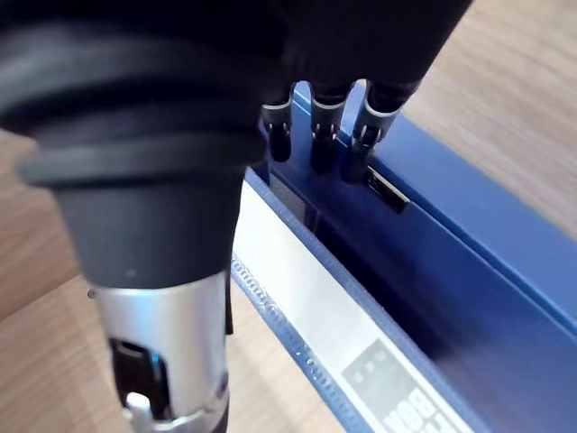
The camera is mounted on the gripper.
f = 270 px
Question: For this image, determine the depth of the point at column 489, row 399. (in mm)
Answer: Roughly 153 mm.

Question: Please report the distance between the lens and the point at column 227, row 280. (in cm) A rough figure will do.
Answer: Roughly 6 cm.

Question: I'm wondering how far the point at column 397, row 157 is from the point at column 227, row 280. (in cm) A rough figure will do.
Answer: Roughly 10 cm.

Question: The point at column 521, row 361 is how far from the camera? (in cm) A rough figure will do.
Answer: Roughly 12 cm.

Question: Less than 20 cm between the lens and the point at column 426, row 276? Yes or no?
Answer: Yes.

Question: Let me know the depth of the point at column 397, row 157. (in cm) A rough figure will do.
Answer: Roughly 12 cm.

